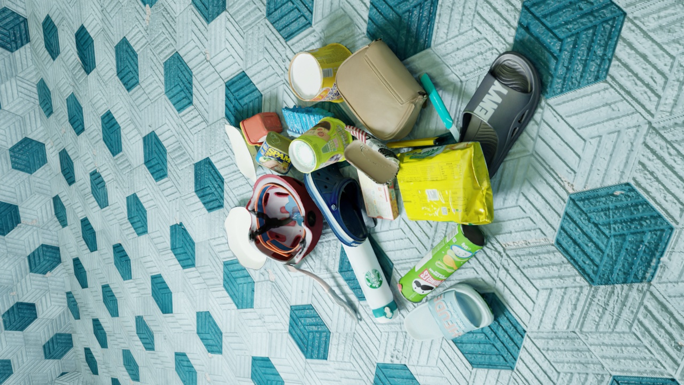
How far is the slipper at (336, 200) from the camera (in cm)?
116.2
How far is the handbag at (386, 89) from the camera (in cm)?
103.9
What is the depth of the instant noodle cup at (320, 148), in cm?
111.8
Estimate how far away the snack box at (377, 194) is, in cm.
113.1
